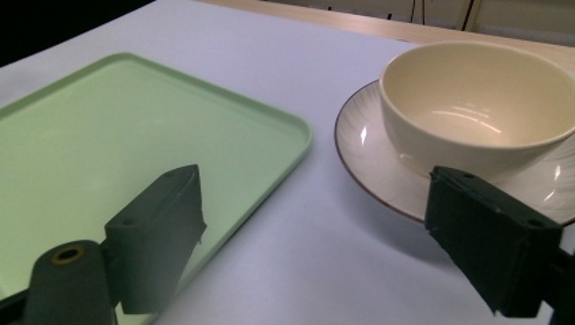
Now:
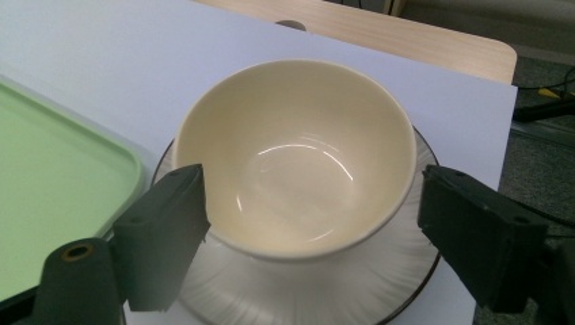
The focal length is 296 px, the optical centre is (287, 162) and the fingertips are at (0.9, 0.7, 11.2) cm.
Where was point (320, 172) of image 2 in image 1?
[469, 133]
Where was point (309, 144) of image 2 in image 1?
[458, 112]
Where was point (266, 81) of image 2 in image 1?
[429, 59]
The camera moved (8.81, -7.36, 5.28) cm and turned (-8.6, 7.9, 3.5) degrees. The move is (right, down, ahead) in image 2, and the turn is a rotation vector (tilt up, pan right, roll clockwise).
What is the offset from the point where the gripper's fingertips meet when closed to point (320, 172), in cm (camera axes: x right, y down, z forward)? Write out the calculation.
Match in image 1: (469, 133)
Lens distortion: small
With the camera's turn undone = (469, 133) rotated by (8.6, -7.9, -3.5) degrees = (418, 81)
Shift in x = 418 - 320 = 98 px
Pixels from centre = 418 - 287 = 131 px
Depth = (focal length * move right - pixels from centre * move ahead) / shift = (296 * 8.81 - 131 * 5.28) / 98 = (2607.76 - 691.68) / 98 = 1916.08 / 98 = 19.6 cm
Right of the camera = (x - centre x) * depth / focal length = (320 - 287) * 19.6 / 296 = 2.2 cm
Down from the camera = (y - centre y) * depth / focal length = (172 - 162) * 19.6 / 296 = 0.7 cm
Offset = (right, down, depth) - fingertips = (2.2, 0.7, 19.6) - (0.9, 0.7, 11.2) = (1.3, 0.0, 8.4) cm
Between the fingers? no
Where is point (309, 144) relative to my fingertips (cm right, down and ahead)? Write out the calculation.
Match in image 1: (458, 112)
Lens distortion: small
With the camera's turn undone = (458, 112) rotated by (8.6, -7.9, -3.5) degrees = (408, 61)
Shift in x = 408 - 309 = 99 px
Pixels from centre = 408 - 287 = 121 px
Depth = (focal length * move right - pixels from centre * move ahead) / shift = (296 * 8.81 - 121 * 5.28) / 99 = (2607.76 - 638.88) / 99 = 1968.88 / 99 = 19.9 cm
Right of the camera = (x - centre x) * depth / focal length = (309 - 287) * 19.9 / 296 = 1.5 cm
Down from the camera = (y - centre y) * depth / focal length = (144 - 162) * 19.9 / 296 = -1.2 cm
Offset = (right, down, depth) - fingertips = (1.5, -1.2, 19.9) - (0.9, 0.7, 11.2) = (0.6, -1.9, 8.7) cm
Between the fingers? no
